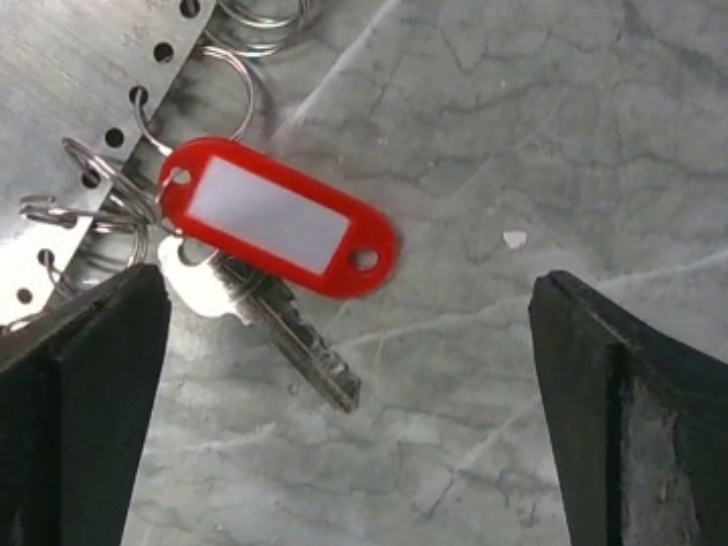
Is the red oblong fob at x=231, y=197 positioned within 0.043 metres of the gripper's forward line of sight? Yes
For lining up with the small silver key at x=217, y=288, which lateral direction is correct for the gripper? left
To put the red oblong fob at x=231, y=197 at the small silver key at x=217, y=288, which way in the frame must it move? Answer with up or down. down
